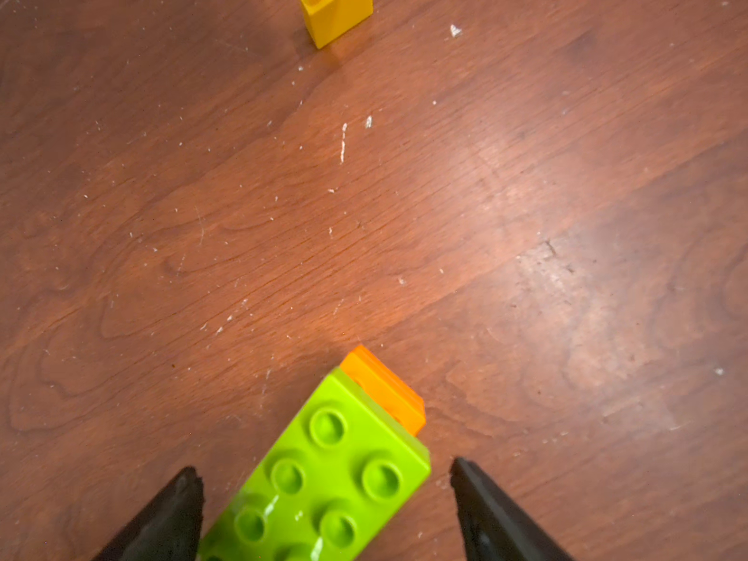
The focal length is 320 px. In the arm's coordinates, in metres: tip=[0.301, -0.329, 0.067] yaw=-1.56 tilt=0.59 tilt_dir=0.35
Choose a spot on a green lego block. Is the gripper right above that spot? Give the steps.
Green lego block: at (328, 484)
Going straight down, the gripper lands at: (332, 474)
Offset right in the picture ≈ 0.003 m
Offset up in the picture ≈ 0.005 m (as if seen from straight overhead; perspective puts the point's pixel below the landing spot)
Picture right, in the arm's axes = (cos(yaw), sin(yaw)) = (cos(-1.56), sin(-1.56)) = (0.011, -1.000)
Picture up, in the arm's axes = (-sin(yaw), cos(yaw)) = (1.000, 0.011)
Move = offset right · picture right + offset up · picture up = 0.003 · (0.011, -1.000) + 0.005 · (1.000, 0.011) = (0.005, -0.003) m
New position = tip + move = (0.301, -0.329) + (0.005, -0.003) = (0.306, -0.332) m
Length of the move = √(0.005² + (-0.003)²) = 0.006 m
Lined up (within 0.02 m)? 0.006 < 0.02, so yes
